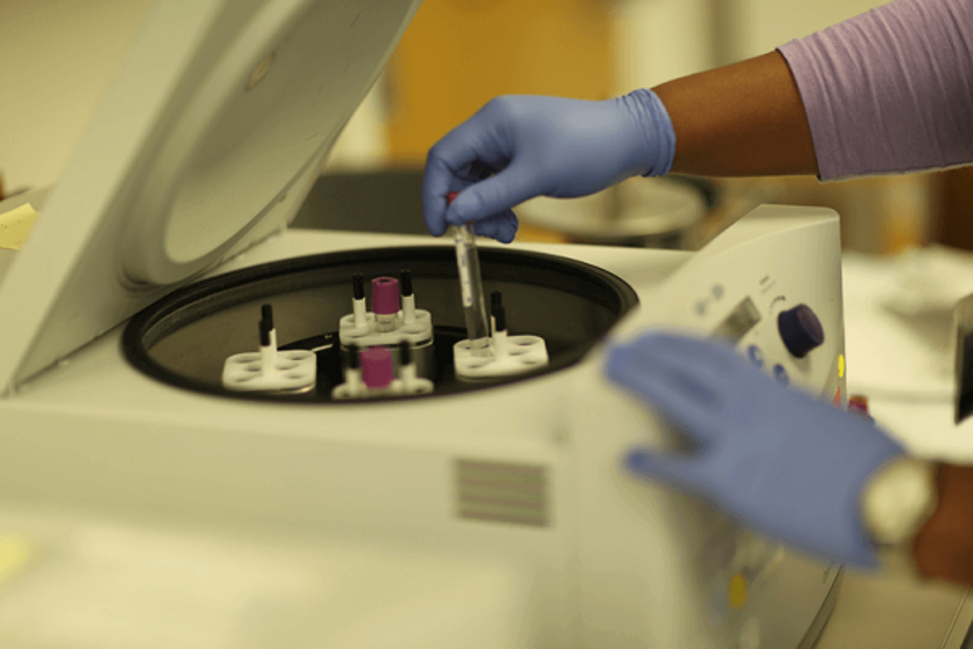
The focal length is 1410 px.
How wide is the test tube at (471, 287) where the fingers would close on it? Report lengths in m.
Around 0.017m.
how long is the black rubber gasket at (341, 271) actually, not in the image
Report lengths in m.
Around 0.400m.
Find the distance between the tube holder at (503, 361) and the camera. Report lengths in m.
Around 1.019m.
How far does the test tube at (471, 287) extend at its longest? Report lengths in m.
Around 0.125m.
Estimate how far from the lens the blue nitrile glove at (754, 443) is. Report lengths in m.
Around 0.801m.
